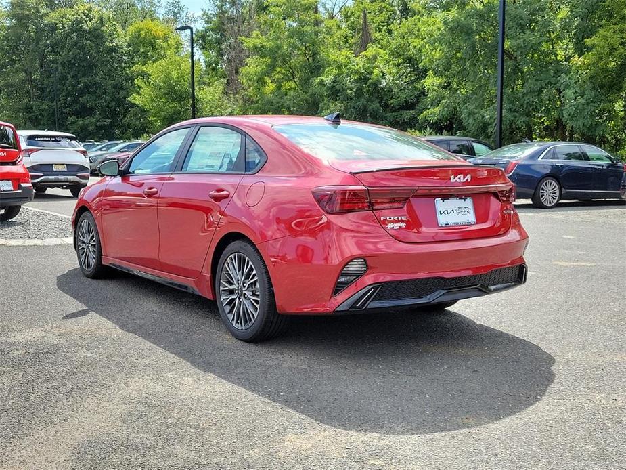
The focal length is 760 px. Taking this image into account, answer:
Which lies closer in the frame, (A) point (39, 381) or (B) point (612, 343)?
(A) point (39, 381)

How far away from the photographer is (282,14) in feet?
136

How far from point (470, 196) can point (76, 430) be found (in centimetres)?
275

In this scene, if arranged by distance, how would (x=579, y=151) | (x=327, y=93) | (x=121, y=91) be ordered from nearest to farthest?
1. (x=579, y=151)
2. (x=327, y=93)
3. (x=121, y=91)

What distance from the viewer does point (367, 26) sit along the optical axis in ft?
144

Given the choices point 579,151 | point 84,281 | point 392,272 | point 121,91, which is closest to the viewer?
point 392,272

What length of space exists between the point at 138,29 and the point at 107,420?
229ft

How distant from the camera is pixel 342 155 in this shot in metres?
4.95

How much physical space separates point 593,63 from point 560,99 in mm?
2066

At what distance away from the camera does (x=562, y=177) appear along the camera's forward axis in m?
16.2

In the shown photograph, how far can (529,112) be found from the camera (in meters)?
24.9

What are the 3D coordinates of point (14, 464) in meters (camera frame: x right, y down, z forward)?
(-1.24, 0.95, 3.14)

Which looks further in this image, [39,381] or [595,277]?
[595,277]

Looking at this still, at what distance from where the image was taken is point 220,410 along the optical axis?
12.3ft

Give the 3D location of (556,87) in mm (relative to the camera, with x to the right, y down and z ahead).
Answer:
(7743, -4699, 24000)

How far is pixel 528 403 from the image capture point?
3.86 m

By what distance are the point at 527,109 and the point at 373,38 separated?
2075 cm

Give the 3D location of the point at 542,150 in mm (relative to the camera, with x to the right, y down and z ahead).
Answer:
(4899, -1814, 16125)

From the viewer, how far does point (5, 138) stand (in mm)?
12555

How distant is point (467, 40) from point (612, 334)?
21.5 m

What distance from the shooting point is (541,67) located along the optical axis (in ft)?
81.6

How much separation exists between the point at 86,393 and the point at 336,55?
35650 millimetres
